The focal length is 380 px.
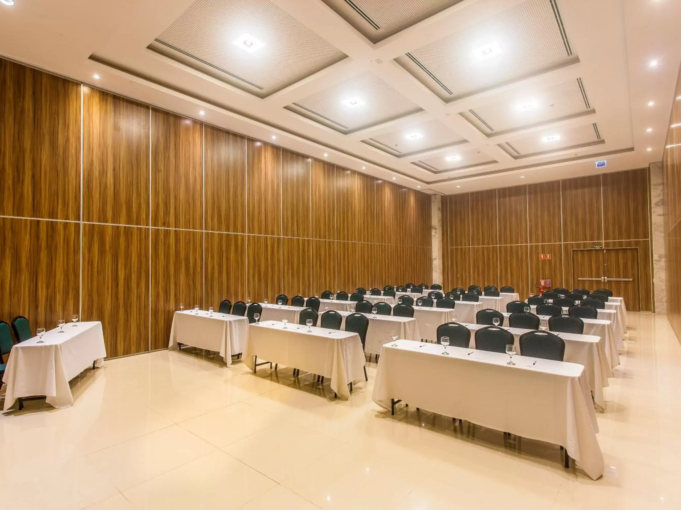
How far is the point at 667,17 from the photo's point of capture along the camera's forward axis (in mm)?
5397

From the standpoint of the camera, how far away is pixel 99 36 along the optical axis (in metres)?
5.38

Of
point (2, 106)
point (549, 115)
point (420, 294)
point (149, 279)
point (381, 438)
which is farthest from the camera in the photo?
point (420, 294)

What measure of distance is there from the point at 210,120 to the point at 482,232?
496 inches

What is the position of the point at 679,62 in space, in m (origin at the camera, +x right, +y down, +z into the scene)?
(5.69, -3.24, 6.53)

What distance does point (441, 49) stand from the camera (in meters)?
6.38

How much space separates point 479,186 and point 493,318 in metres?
11.3

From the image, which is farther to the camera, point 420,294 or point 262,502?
point 420,294

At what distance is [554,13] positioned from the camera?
18.4 feet

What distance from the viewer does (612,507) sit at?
269 cm

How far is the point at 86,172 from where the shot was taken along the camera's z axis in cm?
671

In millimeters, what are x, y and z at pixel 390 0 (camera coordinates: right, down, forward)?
(674, -3506, 5205)

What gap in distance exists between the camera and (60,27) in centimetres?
512

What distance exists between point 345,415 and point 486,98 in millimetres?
7094

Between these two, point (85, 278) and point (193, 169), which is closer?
point (85, 278)

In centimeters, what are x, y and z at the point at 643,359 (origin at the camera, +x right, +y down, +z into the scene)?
(525, 183, 673)

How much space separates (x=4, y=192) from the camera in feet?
19.0

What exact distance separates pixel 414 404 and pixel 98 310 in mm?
5881

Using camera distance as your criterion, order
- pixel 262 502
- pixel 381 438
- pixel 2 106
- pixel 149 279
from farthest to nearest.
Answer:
1. pixel 149 279
2. pixel 2 106
3. pixel 381 438
4. pixel 262 502

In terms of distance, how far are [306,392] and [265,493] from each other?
2251 millimetres

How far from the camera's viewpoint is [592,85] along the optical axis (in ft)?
24.6

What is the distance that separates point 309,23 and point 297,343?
460 centimetres

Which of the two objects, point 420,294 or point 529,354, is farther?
point 420,294
